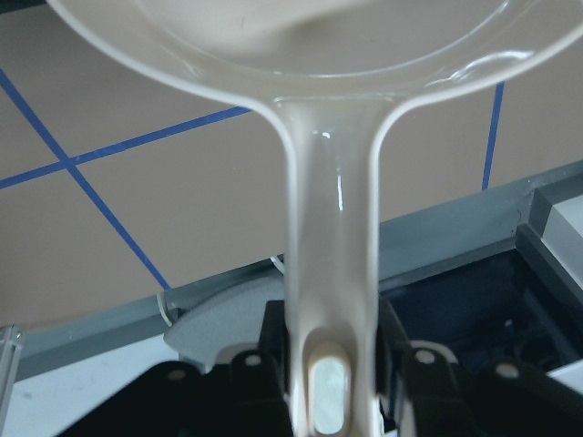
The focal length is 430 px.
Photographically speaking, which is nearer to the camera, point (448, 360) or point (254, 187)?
point (448, 360)

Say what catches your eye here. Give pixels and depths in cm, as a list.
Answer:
- cream dustpan [332,228]: 14.3 cm

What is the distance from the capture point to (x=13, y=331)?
57.9 centimetres

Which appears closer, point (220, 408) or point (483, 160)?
point (220, 408)

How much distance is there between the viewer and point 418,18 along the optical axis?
18.8 centimetres

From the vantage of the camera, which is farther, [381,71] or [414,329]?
[414,329]

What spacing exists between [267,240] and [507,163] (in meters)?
0.347

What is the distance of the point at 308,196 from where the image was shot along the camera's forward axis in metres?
0.144

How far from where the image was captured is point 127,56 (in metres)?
0.149

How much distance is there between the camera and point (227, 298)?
1.268m

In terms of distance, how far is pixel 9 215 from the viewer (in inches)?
18.00

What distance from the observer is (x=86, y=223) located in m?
0.489

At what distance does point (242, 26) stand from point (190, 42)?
0.024m

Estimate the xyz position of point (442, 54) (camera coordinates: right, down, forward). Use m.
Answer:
(0.065, -0.074, 0.192)

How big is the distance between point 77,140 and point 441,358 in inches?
16.32

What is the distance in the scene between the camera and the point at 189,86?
0.503 ft

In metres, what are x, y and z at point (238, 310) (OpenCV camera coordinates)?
(-0.184, 0.284, 1.294)

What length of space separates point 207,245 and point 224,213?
0.196 feet
